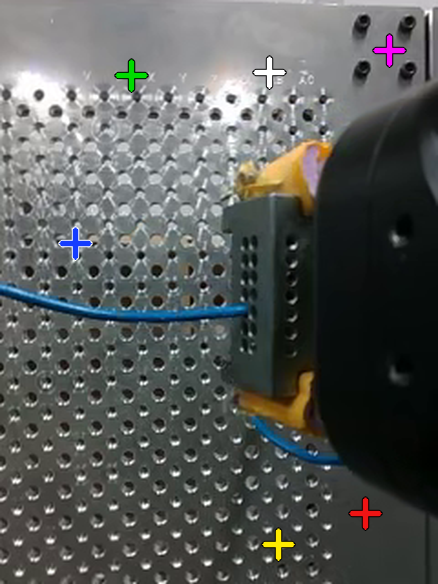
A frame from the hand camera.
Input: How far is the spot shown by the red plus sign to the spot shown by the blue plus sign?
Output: 0.264 m
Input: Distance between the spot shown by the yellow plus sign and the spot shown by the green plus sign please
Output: 0.322 m
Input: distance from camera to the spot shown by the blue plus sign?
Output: 0.351 m
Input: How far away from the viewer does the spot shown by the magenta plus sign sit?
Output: 0.362 m
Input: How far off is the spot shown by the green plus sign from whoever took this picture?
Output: 0.353 m
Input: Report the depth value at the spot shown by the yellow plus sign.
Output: 0.365 m
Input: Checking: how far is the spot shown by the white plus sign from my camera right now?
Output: 0.357 m
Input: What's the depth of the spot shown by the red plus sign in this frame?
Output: 0.368 m
